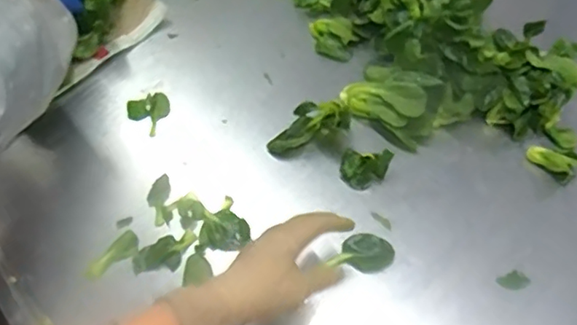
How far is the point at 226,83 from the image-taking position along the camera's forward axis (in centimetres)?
81.4

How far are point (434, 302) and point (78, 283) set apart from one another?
0.382m

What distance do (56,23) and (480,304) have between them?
57.1 centimetres

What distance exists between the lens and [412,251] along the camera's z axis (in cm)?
64.5

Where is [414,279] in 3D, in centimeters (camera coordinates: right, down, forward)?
(13.5, 12.5, 62.3)

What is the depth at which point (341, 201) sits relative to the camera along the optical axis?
2.254 ft

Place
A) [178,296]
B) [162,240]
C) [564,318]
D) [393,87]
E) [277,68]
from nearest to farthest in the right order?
1. [178,296]
2. [564,318]
3. [162,240]
4. [393,87]
5. [277,68]

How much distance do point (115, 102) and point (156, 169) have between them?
139 millimetres

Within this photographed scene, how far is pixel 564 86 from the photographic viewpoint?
2.363 feet

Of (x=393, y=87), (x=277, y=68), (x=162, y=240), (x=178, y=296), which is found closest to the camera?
(x=178, y=296)

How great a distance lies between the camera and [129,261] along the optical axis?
0.645 m

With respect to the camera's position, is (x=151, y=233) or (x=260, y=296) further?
(x=151, y=233)

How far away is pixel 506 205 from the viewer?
2.218 ft

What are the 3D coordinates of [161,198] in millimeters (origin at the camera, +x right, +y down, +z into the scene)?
(-151, 43, 695)

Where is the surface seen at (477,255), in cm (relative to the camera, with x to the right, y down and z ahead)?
(20.7, 10.2, 63.9)

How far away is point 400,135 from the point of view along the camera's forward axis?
732 millimetres

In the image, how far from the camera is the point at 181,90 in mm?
818

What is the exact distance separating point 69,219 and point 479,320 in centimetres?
47.5

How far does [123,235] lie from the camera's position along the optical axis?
2.190 ft

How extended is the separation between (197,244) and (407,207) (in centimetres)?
24.6

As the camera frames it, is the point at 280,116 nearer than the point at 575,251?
No
